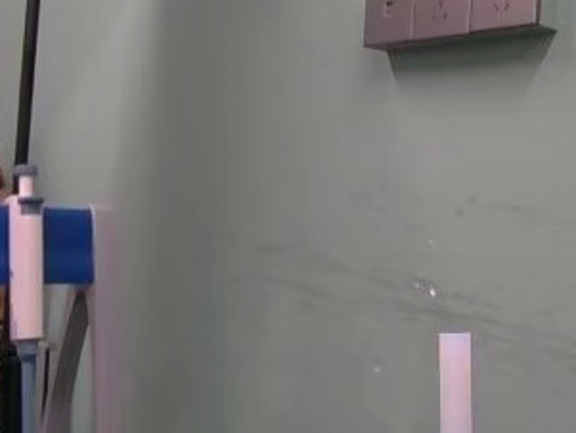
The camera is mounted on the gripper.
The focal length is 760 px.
Determine whether the spot at (280,22) is positioned at a distance of less than 3 m from the camera. Reply YES or NO. -> YES.
How far into the scene is the spot at (58,368), counting from the camera in m? -> 0.789
Is it the spot at (29,361) or the spot at (477,177) that's closer to the camera? -> spot at (29,361)
Now determine: the spot at (425,330) or the spot at (301,66), which is farther from the camera? -> spot at (301,66)
How far is the spot at (433,313) from me, looking through this camera in m? -> 0.868
What is the true 3D distance from the spot at (58,368) to the spot at (477,177) in m? -> 0.474
